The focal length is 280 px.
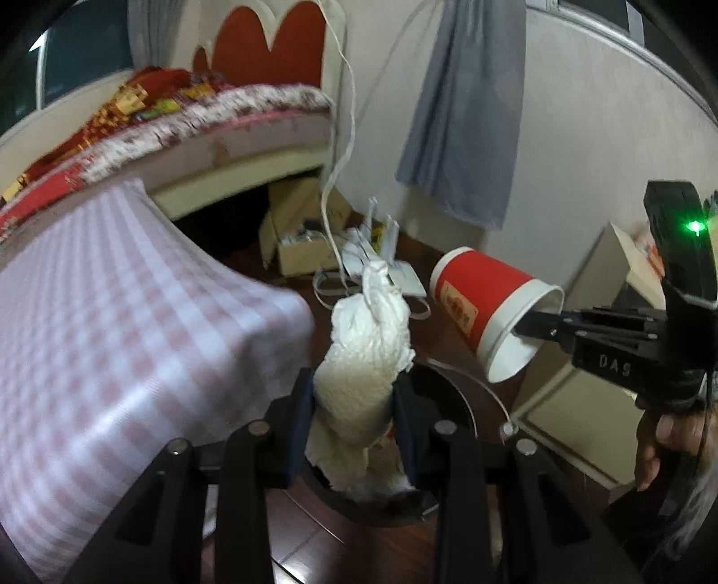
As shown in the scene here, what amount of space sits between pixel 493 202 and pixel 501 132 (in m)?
0.163

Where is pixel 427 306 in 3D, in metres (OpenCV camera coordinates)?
(0.227, -0.003, 0.795)

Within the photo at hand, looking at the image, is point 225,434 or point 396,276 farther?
point 396,276

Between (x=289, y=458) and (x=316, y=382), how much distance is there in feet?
0.139

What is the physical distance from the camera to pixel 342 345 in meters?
0.111

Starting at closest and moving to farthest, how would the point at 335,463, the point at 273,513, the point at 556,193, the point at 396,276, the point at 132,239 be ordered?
the point at 335,463, the point at 132,239, the point at 273,513, the point at 556,193, the point at 396,276

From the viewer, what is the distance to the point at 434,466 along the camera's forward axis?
0.064m

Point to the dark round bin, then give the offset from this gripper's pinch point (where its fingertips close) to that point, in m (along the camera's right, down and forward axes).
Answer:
[453,395], offset (0.144, 0.090, 0.222)

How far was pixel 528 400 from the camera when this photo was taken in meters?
0.479

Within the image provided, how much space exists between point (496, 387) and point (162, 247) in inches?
28.73

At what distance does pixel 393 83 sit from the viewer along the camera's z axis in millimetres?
626

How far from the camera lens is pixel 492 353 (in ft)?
0.428

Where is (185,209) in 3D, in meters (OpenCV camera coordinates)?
(-0.440, -0.259, 0.594)

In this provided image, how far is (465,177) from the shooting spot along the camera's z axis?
1.689ft

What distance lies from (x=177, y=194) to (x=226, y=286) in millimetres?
567

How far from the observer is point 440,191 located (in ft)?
1.926

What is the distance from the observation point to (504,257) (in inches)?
28.40

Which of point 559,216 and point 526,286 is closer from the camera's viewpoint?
point 526,286
